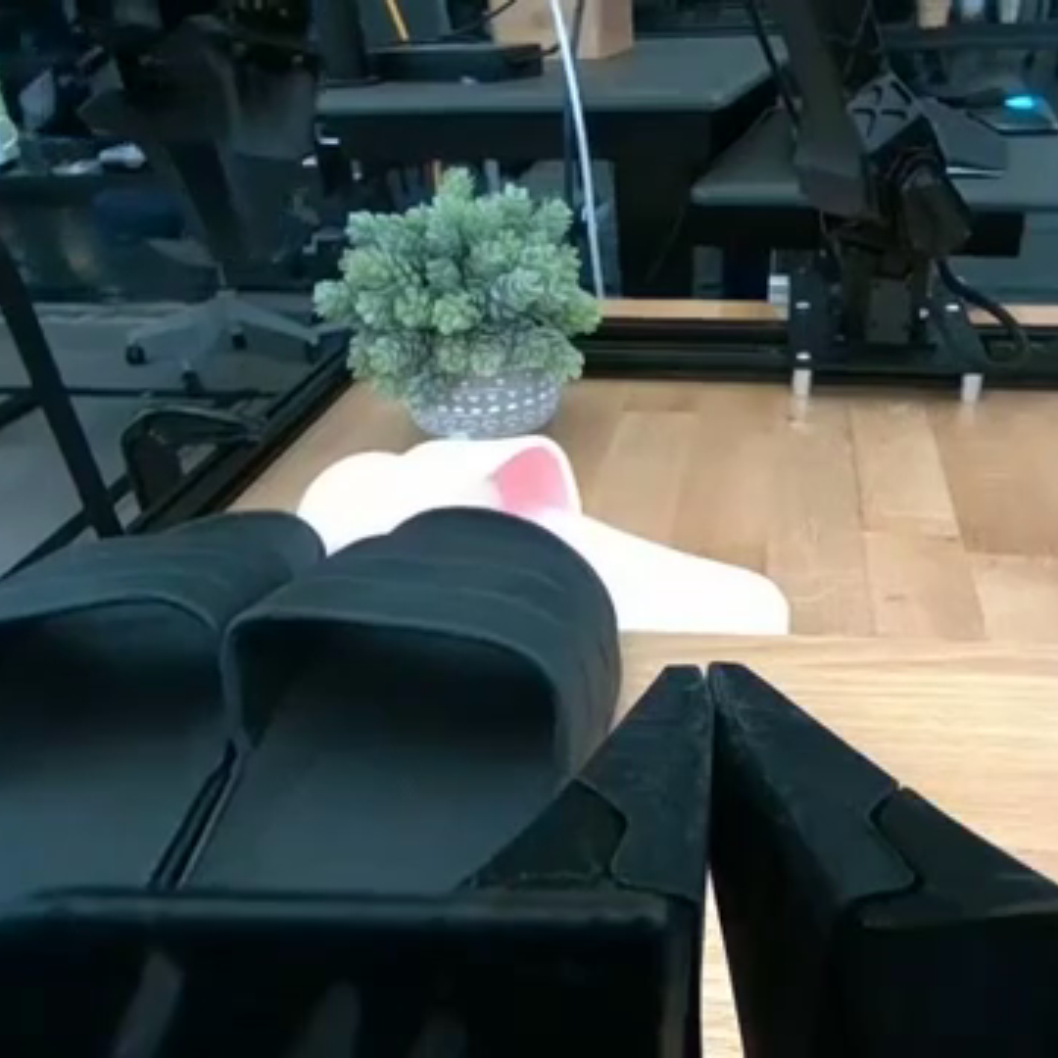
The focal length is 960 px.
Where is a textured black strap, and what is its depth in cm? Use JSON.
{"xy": [474, 577], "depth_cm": 26.1}
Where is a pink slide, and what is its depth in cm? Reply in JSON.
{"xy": [683, 592], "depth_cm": 38.0}
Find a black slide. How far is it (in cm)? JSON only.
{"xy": [57, 718], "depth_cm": 25.5}
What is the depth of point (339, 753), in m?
0.250
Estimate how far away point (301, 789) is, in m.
0.242
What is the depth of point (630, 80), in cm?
95.0
